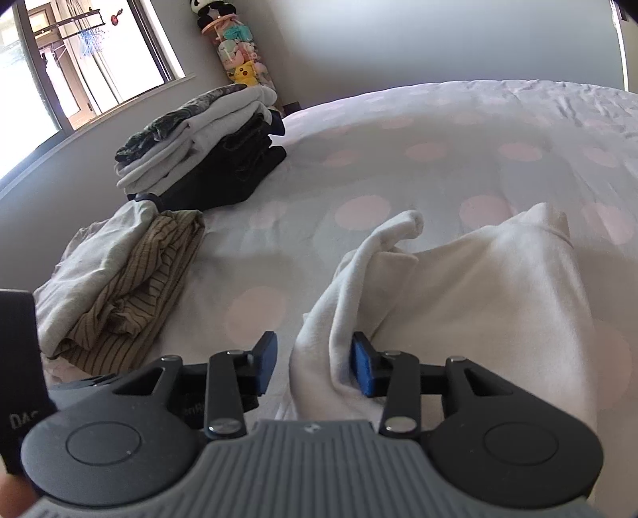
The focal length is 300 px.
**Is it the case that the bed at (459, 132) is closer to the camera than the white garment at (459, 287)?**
No.

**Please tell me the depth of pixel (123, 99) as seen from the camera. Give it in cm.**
Close to 202.4 cm.

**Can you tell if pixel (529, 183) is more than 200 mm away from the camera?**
Yes.

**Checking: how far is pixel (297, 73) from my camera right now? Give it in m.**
Estimated at 1.770 m.

